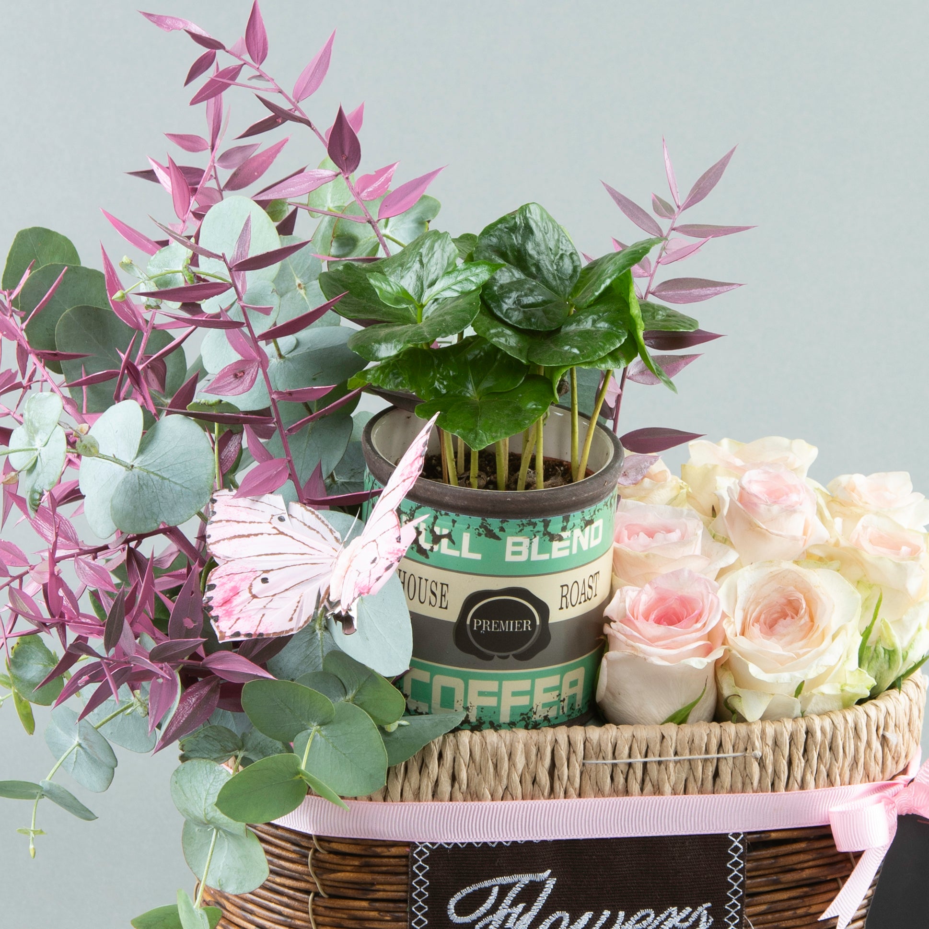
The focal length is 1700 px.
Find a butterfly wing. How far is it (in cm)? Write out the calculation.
Location: (380, 532)
Opposite edges: (343, 612), (435, 415)
Size in the image = sqrt((435 - 343)^2 + (612 - 415)^2) = 217 px
Actual size ≈ 7.9 cm
Depth = focal length * actual size / size in the image = 1700 * 7.9 / 217 = 61.9 cm
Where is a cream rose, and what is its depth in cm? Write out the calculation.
Location: (790, 641)
Opposite edges: (786, 561), (792, 715)
Size in the image = sqrt((792 - 786)^2 + (715 - 561)^2) = 154 px
Actual size ≈ 7.2 cm
Depth = focal length * actual size / size in the image = 1700 * 7.2 / 154 = 79.5 cm
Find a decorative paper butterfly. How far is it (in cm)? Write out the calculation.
Location: (301, 555)
Opposite edges: (204, 598), (423, 516)
Size in the image = sqrt((423 - 204)^2 + (598 - 516)^2) = 234 px
Actual size ≈ 9.0 cm
Depth = focal length * actual size / size in the image = 1700 * 9.0 / 234 = 65.4 cm
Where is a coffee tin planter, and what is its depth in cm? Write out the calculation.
Location: (505, 582)
Opposite edges: (511, 442), (519, 724)
Size in the image = sqrt((519 - 511)^2 + (724 - 442)^2) = 282 px
Actual size ≈ 12.5 cm
Depth = focal length * actual size / size in the image = 1700 * 12.5 / 282 = 75.4 cm
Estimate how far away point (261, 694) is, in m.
0.699
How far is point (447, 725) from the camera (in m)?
0.738
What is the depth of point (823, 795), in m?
0.784
